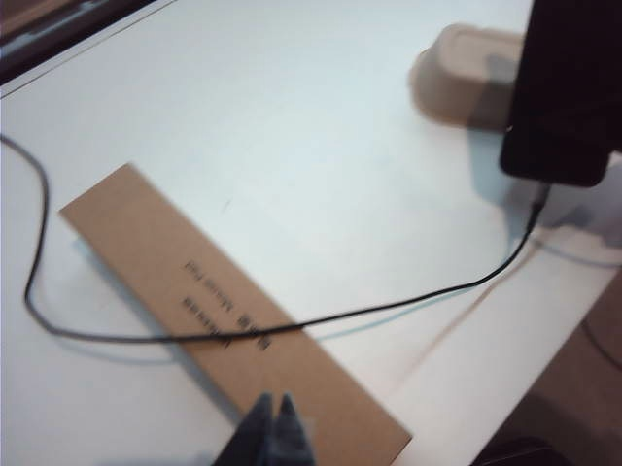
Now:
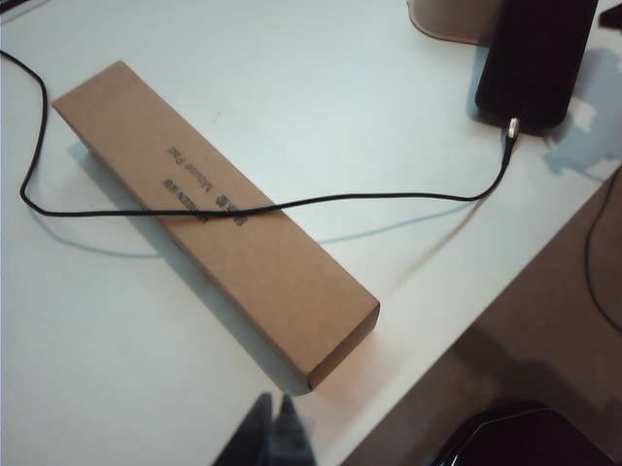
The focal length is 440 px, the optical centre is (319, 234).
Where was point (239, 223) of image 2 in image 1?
[262, 347]
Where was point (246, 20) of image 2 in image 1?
[251, 98]
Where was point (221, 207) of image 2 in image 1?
[243, 328]
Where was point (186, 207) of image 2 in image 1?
[207, 329]
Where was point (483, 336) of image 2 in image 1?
hidden
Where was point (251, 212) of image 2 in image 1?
[273, 331]
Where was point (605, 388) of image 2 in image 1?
[599, 419]
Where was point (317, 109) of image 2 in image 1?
[327, 194]
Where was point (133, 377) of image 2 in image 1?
out of view
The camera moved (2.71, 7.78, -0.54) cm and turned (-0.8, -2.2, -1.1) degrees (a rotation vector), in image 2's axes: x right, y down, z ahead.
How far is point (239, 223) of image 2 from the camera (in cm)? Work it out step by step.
Same point in image 1: (262, 347)
Lens distortion: small
With the camera's turn undone = (262, 347) rotated by (0.8, 2.2, 1.1) degrees = (277, 339)
Shift in y = 339 - 223 = 116 px
Pixels from centre = 339 - 234 = 105 px
Depth = (focal length * move down - pixels from centre * move ahead) / shift = (440 * 7.78 - 105 * (-0.54)) / 116 = (3423.2 - (-56.7)) / 116 = 3479.9 / 116 = 30.0 cm
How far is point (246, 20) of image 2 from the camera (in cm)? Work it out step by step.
Same point in image 1: (251, 98)
Lens distortion: small
With the camera's turn undone = (251, 98) rotated by (0.8, 2.2, 1.1) degrees = (271, 91)
Shift in y = 91 - 20 = 71 px
Pixels from centre = 91 - 234 = -143 px
Depth = (focal length * move down - pixels from centre * move ahead) / shift = (440 * 7.78 - (-143) * (-0.54)) / 71 = (3423.2 - 77.22) / 71 = 3345.98 / 71 = 47.1 cm
